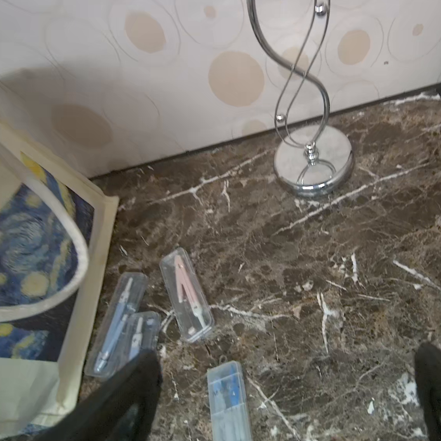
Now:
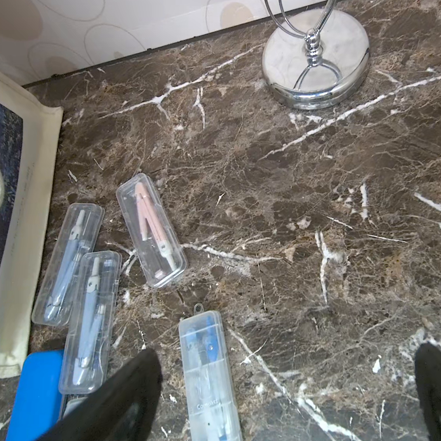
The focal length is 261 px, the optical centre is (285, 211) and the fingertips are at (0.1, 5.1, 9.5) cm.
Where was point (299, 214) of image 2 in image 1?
[304, 278]
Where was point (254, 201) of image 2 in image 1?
[268, 269]
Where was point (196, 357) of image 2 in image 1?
[221, 402]
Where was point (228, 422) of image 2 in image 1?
out of view
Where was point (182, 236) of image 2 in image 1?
[210, 298]
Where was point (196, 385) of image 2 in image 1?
[221, 427]
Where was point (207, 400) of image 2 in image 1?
out of view
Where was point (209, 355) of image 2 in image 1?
[231, 400]
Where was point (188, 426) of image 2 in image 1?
out of view
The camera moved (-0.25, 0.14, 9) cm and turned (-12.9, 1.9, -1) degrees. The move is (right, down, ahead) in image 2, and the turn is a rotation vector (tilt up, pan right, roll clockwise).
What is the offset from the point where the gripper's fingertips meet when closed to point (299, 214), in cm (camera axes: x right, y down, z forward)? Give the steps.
Same point in image 1: (304, 278)
Lens distortion: small
Without the rotation = (304, 278) rotated by (12.9, -1.9, 1) degrees = (294, 218)
Disparity in x = 294 − 299 = -5 px, too small to triangulate
Depth by eye ≈ 29.8 cm
Right of the camera = (x − centre x) × depth / focal length = (299 − 285) × 29.8 / 261 = 1.6 cm
Down from the camera = (y − centre y) × depth / focal length = (214 − 211) × 29.8 / 261 = 0.3 cm
From the fingertips = (right, down, depth) − fingertips = (1.6, 0.3, 29.8) − (0.1, 5.1, 9.5) = (1.5, -4.8, 20.3) cm
Between the fingers? no
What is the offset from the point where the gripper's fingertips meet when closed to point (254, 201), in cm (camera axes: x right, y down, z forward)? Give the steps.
Same point in image 1: (268, 269)
Lens distortion: small
Without the rotation = (268, 269) rotated by (12.9, -1.9, 1) degrees = (259, 209)
Disparity in y = 209 − 201 = 8 px, too small to triangulate
Depth by eye ≈ 31.4 cm
Right of the camera = (x − centre x) × depth / focal length = (254 − 285) × 31.4 / 261 = -3.7 cm
Down from the camera = (y − centre y) × depth / focal length = (201 − 211) × 31.4 / 261 = -1.2 cm
From the fingertips = (right, down, depth) − fingertips = (-3.7, -1.2, 31.4) − (0.1, 5.1, 9.5) = (-3.8, -6.3, 21.9) cm
Between the fingers? no
